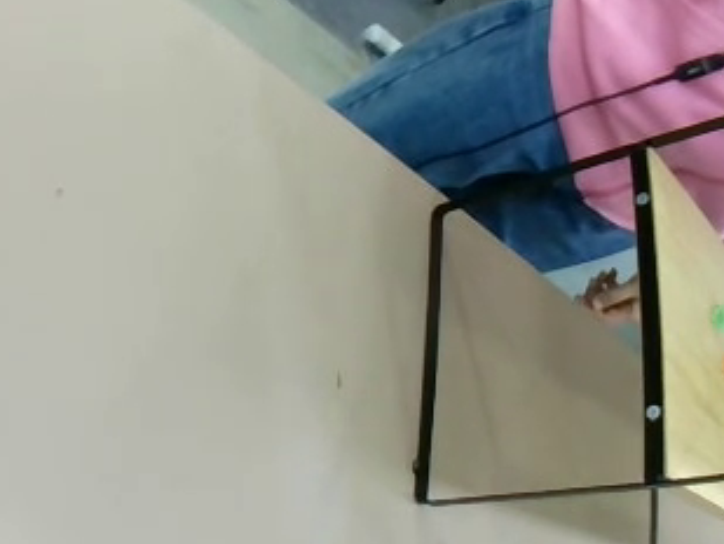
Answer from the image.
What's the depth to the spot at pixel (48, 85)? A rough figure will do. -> 42 cm
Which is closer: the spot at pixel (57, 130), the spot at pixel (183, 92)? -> the spot at pixel (57, 130)
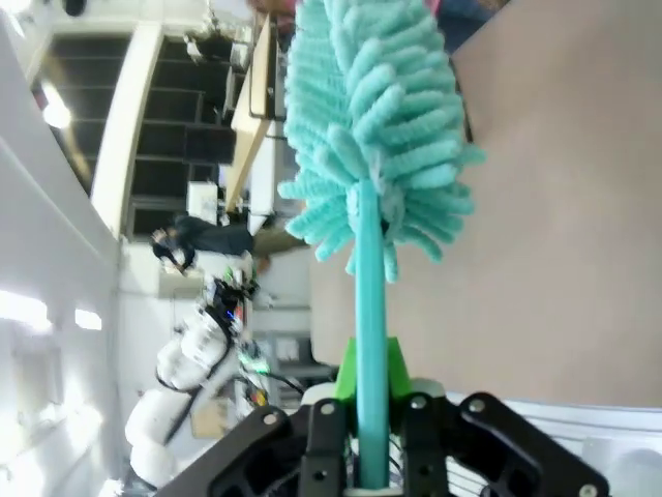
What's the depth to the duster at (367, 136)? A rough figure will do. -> 14 cm
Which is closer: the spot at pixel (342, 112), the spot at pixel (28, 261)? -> the spot at pixel (342, 112)
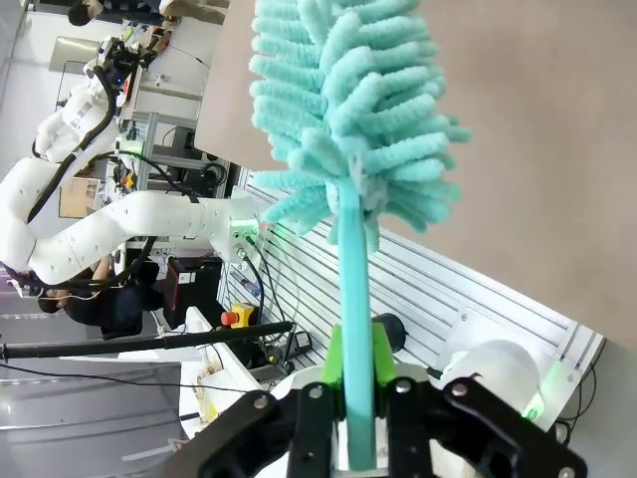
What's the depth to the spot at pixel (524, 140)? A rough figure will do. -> 35 cm
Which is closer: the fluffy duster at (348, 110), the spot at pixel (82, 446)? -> the fluffy duster at (348, 110)
